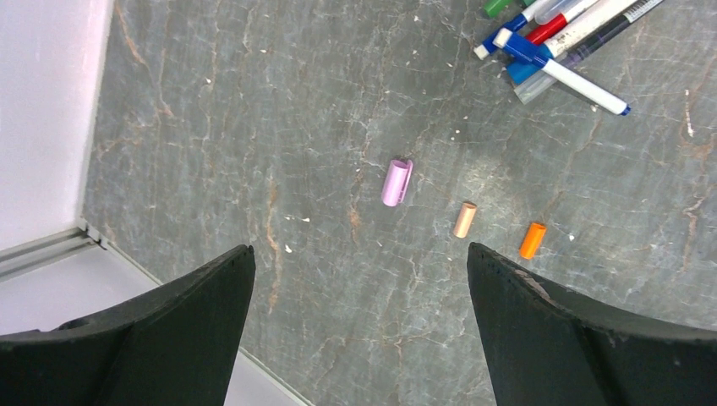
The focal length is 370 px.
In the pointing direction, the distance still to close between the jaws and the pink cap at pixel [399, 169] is 15.0 cm.
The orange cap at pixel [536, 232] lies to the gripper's right.
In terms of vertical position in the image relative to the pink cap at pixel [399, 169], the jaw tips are further down.
